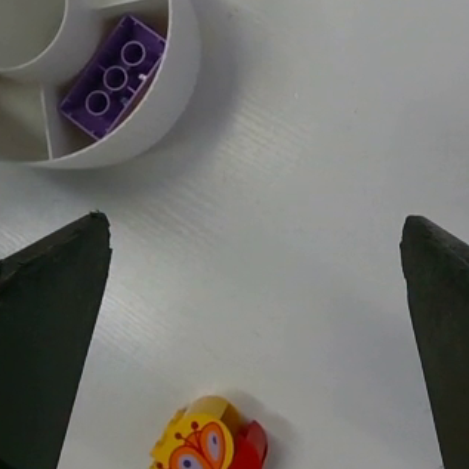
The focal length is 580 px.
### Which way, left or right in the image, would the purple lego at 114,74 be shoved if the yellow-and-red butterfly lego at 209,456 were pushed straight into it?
Left

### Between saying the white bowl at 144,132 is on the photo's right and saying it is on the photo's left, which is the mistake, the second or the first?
The first

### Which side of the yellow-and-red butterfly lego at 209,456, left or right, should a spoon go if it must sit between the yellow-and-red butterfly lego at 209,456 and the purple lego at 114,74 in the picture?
Left

